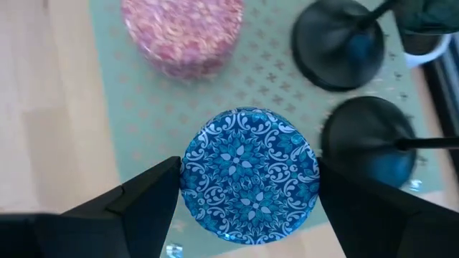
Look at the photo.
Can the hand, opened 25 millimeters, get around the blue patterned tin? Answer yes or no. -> no
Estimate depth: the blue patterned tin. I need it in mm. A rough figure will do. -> 97 millimeters
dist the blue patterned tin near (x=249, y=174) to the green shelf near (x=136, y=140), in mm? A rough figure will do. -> 79 millimeters
